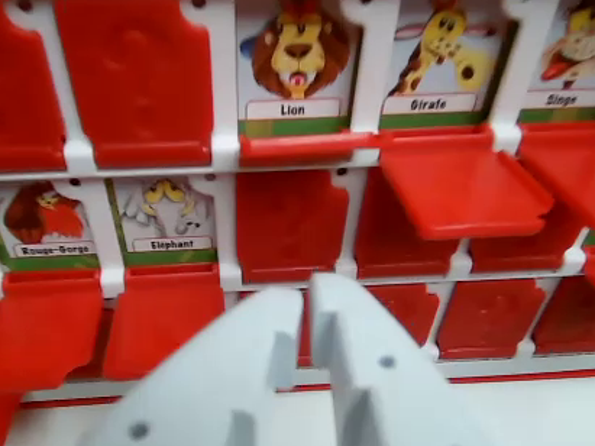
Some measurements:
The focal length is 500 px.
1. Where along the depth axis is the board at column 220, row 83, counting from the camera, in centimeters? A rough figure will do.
10
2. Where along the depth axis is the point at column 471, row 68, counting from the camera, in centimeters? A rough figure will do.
11
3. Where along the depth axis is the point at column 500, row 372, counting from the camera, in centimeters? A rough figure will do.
17
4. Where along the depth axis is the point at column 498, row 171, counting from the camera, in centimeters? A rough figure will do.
11
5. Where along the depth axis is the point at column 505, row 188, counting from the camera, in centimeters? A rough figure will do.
10
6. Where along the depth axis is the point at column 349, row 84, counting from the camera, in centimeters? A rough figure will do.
11
